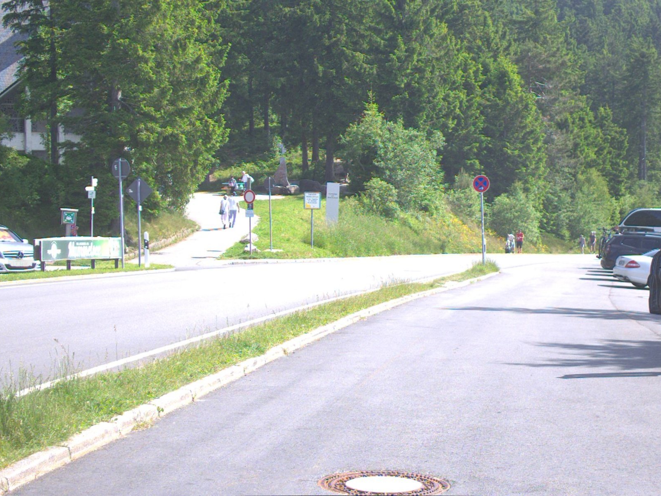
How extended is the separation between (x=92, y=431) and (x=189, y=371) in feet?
11.5

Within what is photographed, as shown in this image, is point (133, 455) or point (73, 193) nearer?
point (133, 455)

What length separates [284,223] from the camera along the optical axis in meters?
72.2

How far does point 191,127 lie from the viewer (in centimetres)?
5902

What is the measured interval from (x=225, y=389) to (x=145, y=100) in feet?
150

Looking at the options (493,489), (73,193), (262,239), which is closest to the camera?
(493,489)

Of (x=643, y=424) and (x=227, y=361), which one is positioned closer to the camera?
(x=643, y=424)

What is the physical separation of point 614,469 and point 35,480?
3569mm

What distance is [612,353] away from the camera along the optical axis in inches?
660

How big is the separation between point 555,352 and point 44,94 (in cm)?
5729

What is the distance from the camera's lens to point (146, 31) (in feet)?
187

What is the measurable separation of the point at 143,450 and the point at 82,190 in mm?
51633

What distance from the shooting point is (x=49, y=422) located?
29.1 ft

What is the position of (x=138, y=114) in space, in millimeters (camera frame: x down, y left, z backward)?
(-5380, 7760, -57396)

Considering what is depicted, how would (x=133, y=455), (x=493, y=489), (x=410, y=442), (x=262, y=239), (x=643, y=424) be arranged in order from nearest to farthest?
(x=493, y=489), (x=133, y=455), (x=410, y=442), (x=643, y=424), (x=262, y=239)

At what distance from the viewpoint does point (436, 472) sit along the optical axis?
8.76 metres

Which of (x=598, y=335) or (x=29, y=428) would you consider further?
(x=598, y=335)

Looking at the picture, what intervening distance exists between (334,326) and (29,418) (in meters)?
10.3

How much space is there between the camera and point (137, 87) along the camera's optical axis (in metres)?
57.2

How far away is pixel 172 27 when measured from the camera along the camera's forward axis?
190 ft

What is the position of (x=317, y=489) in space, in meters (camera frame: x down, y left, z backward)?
(1.39, 0.07, -8.23)

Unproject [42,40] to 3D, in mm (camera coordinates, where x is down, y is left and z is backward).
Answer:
(-10237, 14336, -70590)

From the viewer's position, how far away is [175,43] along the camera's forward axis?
5888 cm
